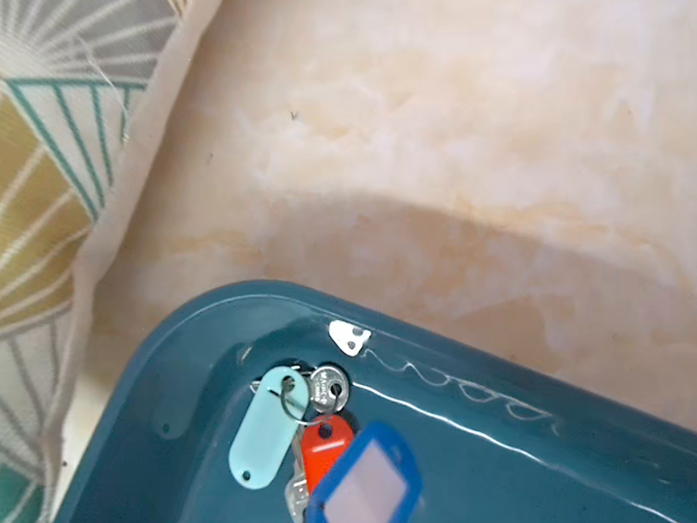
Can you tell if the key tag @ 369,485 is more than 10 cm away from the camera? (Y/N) Y
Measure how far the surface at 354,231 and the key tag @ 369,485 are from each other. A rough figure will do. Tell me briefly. ~10 cm
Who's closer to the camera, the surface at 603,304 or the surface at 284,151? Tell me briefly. The surface at 603,304.
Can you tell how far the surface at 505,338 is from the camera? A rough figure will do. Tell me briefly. 21 cm from the camera.
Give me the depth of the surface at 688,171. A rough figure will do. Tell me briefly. I'd estimate 22 cm.
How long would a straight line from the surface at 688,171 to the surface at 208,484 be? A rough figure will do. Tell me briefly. Roughly 23 cm in a straight line.
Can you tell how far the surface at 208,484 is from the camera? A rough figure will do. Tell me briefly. 21 cm.
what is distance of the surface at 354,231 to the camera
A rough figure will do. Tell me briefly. Its depth is about 24 cm.
